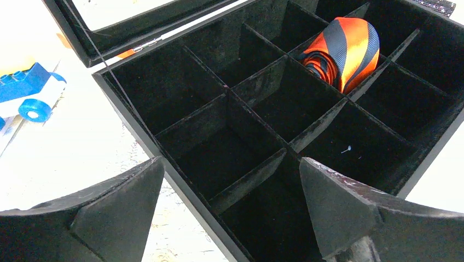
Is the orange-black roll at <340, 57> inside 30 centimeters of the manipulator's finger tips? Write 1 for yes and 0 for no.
1
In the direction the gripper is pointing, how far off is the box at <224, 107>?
approx. 0.087 meters
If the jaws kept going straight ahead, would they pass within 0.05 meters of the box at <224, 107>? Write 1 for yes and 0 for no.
1
